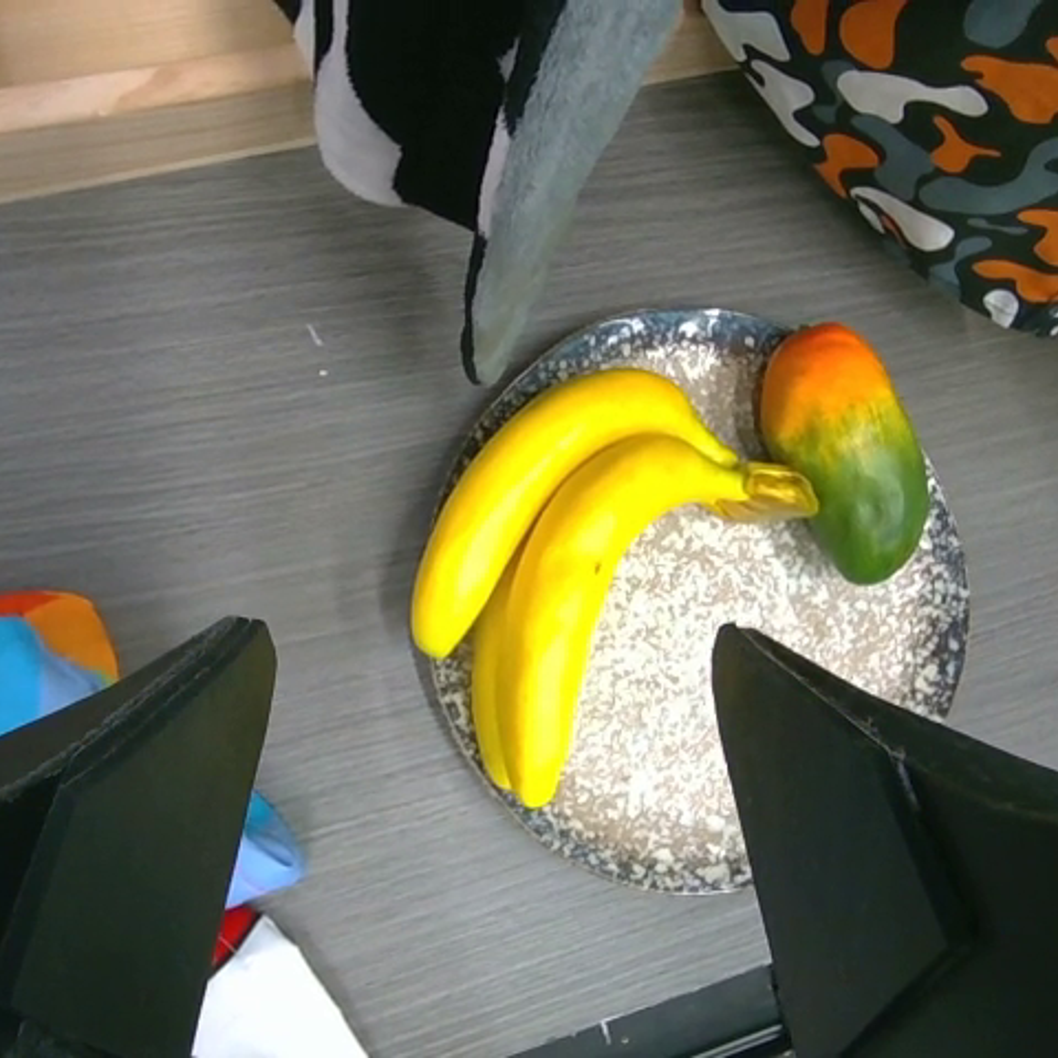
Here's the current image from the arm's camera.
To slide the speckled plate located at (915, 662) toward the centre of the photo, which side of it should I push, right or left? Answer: right
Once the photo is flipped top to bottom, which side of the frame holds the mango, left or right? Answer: right
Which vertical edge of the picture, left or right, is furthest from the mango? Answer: left
